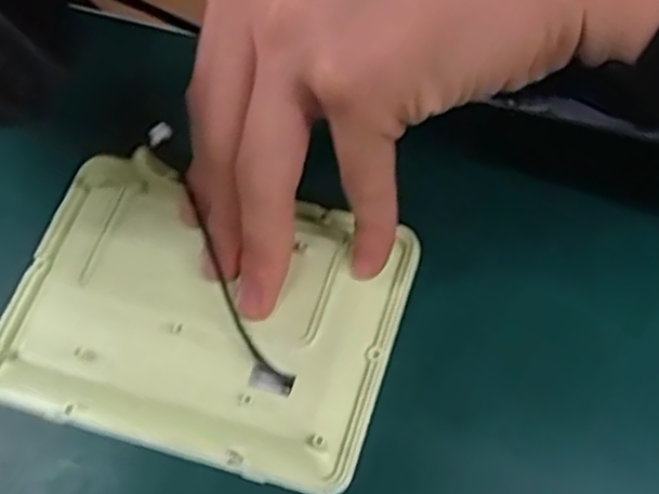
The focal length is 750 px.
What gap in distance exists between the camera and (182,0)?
40.06 inches

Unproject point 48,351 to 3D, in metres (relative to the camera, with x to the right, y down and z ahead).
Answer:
(-0.096, 0.037, 0.267)

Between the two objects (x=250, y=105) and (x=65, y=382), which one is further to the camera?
(x=65, y=382)

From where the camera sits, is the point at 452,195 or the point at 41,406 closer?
the point at 41,406

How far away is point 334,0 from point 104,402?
15.2 centimetres

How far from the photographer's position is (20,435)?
0.897 ft

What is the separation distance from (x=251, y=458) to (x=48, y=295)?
96 mm

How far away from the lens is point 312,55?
200 mm

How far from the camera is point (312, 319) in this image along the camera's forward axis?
0.259 m

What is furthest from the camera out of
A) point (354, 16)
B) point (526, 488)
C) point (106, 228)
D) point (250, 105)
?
point (106, 228)

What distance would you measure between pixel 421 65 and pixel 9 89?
10.2 centimetres

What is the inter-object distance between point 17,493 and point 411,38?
19.9 cm

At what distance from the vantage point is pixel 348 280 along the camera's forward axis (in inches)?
10.41

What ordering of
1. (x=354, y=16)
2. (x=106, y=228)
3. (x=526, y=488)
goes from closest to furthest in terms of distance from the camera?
(x=354, y=16)
(x=526, y=488)
(x=106, y=228)

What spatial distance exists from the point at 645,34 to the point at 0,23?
0.160 m

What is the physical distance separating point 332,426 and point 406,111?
0.105m

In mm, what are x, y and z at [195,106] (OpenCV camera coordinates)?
(-43, -45, 252)

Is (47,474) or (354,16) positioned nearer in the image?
(354,16)

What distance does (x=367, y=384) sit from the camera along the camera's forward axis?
25.5cm

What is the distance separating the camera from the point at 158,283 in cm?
27.0

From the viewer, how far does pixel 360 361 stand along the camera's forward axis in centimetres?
25.6

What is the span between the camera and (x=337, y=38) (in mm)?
197

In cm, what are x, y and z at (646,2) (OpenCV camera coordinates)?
(8.2, -6.3, 19.1)
